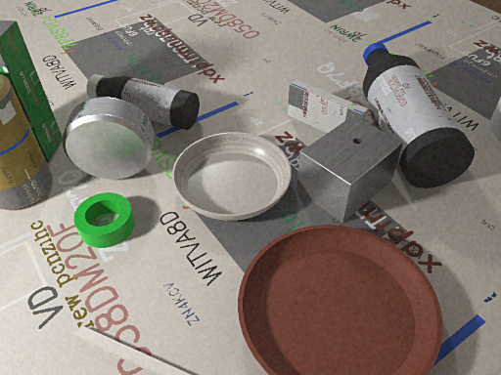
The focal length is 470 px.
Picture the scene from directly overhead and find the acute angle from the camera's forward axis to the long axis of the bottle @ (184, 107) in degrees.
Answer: approx. 67 degrees
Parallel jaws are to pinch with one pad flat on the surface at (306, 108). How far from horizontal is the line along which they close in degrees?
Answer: approx. 0 degrees
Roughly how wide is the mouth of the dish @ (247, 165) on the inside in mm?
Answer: approx. 115 millimeters
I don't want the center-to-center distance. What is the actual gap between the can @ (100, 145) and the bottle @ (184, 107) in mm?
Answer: approx. 43 millimeters
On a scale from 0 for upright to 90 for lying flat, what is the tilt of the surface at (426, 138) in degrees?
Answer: approx. 58 degrees
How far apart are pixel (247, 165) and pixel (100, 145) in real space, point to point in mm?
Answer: approx. 150 millimeters
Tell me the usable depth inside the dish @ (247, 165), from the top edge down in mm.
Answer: approx. 19 millimeters
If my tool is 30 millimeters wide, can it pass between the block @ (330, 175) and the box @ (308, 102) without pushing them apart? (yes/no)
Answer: no
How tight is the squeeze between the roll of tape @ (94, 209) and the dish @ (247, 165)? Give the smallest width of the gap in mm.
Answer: approx. 45 millimeters
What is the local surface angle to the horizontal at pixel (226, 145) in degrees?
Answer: approx. 51 degrees
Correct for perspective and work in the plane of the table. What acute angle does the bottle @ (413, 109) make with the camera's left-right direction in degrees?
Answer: approx. 83 degrees
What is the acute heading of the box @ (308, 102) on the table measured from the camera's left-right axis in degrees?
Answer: approx. 38 degrees
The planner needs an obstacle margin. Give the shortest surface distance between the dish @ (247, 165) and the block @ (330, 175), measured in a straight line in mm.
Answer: approx. 7 millimeters
